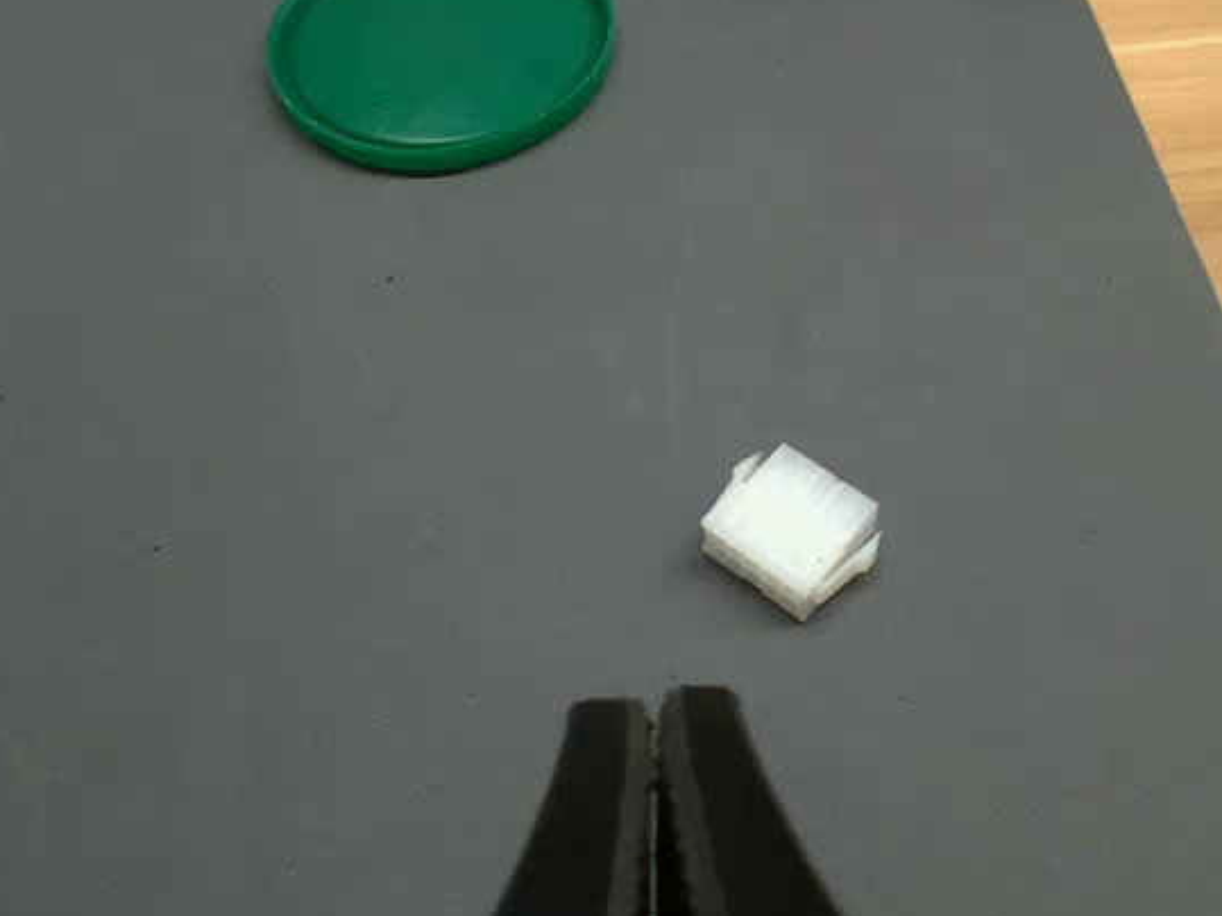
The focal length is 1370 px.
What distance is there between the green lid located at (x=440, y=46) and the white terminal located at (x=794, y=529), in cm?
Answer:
The actual distance between the green lid located at (x=440, y=46) and the white terminal located at (x=794, y=529) is close to 16.9 cm.
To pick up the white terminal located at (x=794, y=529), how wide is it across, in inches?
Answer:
The width of the white terminal located at (x=794, y=529) is 1.1 in.
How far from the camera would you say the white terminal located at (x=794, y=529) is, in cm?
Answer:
The distance between the lens and the white terminal located at (x=794, y=529) is 25.5 cm.
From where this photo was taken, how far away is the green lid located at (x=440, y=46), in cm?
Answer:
The green lid located at (x=440, y=46) appears at a camera distance of 35.2 cm.
